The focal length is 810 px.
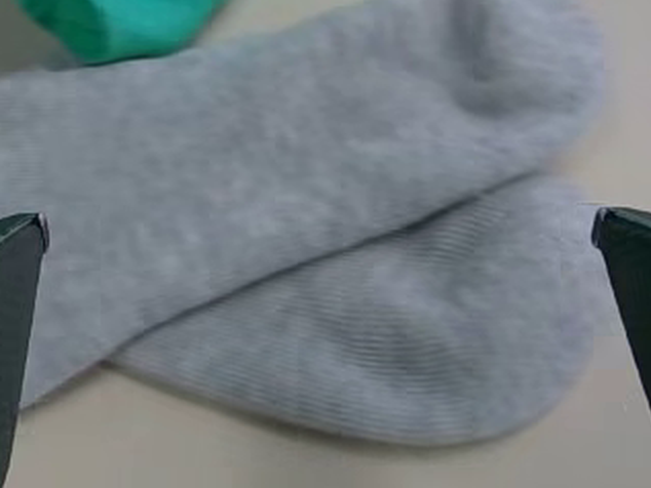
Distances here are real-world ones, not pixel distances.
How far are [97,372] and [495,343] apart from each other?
0.273ft

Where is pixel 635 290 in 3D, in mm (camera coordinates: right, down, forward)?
(36, 5, 99)

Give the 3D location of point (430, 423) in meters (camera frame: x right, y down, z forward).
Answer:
(0.019, 0.032, 0.153)

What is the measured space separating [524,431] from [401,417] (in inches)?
0.87

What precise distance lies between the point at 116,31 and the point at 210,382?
10.9cm

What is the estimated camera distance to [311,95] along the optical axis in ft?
0.648

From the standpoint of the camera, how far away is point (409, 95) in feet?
0.621

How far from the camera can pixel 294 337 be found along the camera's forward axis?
0.546ft

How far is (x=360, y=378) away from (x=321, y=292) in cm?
2.0

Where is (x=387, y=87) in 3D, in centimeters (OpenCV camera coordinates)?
(1.4, -3.7, 19.2)

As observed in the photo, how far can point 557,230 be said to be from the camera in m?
0.164

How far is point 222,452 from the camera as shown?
16.2 centimetres

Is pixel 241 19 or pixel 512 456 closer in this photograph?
pixel 512 456

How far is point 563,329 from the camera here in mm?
155

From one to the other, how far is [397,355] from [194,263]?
0.048 metres

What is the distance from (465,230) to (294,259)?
0.036 m

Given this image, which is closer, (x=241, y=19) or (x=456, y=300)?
(x=456, y=300)

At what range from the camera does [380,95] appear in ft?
0.628

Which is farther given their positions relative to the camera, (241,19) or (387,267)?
(241,19)

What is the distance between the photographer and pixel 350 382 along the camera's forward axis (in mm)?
159

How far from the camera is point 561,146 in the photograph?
17.1 centimetres
